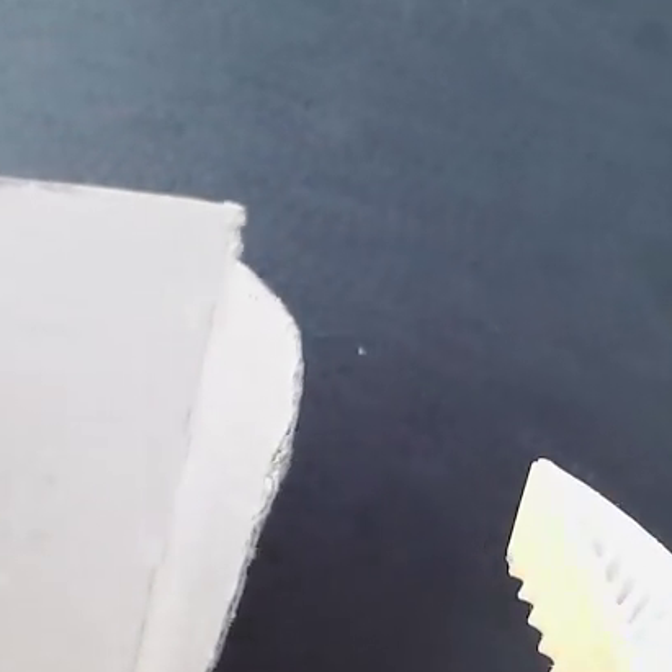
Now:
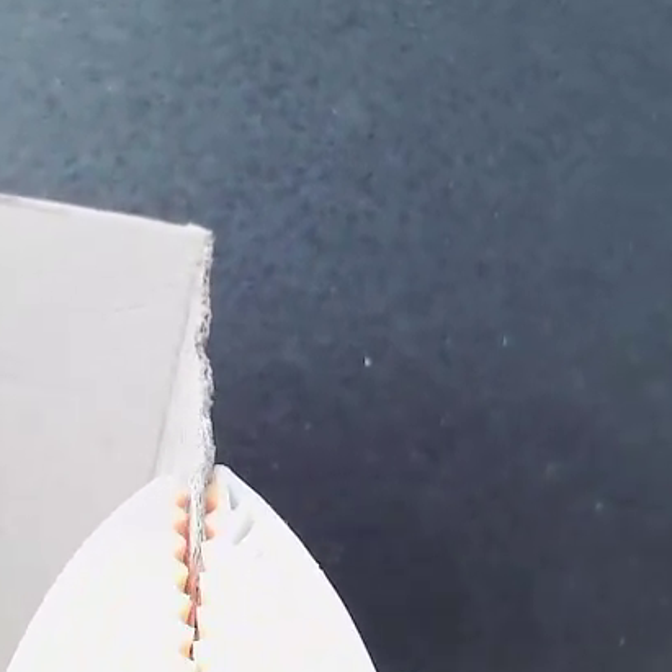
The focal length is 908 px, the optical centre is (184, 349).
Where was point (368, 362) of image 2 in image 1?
[362, 351]
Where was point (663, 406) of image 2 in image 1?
[644, 385]
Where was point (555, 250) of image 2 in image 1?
[536, 246]
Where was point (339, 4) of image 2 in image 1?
[333, 32]
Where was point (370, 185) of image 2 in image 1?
[363, 192]
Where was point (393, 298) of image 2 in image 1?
[386, 292]
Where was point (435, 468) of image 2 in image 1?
[429, 446]
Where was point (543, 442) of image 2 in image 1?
[531, 420]
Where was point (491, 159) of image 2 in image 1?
[475, 166]
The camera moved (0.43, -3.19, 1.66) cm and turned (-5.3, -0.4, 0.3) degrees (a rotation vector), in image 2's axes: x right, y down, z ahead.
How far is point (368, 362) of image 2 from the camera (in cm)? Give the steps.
Same point in image 1: (362, 351)
Lens distortion: small
Without the rotation = (362, 351) rotated by (5.3, 0.4, -0.3) degrees = (369, 266)
Disparity in y = 266 - 362 = -96 px
Pixels from centre = 266 - 349 = -83 px
Depth = (focal length · move down - pixels from centre · move ahead) / disparity = (908 · (-3.19) - (-83) · 1.66) / (-96) = (-2896.52 - (-137.78)) / (-96) = -2758.74 / (-96) = 28.7 cm
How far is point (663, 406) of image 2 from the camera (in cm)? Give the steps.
Same point in image 1: (644, 385)
Lens distortion: too large to triangulate
Estimated depth ≈ 25.0 cm
